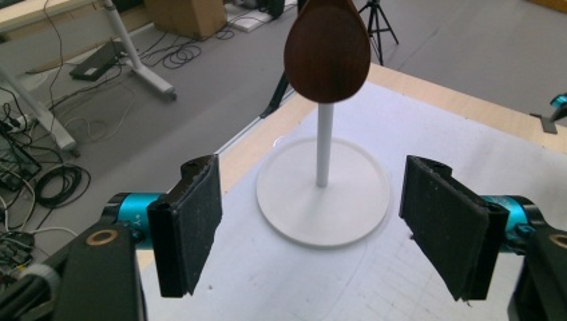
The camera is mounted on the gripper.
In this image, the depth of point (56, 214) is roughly 121.1 centimeters.
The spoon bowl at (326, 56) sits 24.3 centimeters from the camera.
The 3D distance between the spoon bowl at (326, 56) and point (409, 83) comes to 48.8 centimeters.
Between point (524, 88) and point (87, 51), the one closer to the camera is point (524, 88).
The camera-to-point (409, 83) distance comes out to 65.4 centimeters.
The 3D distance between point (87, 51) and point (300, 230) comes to 238.8 centimeters.
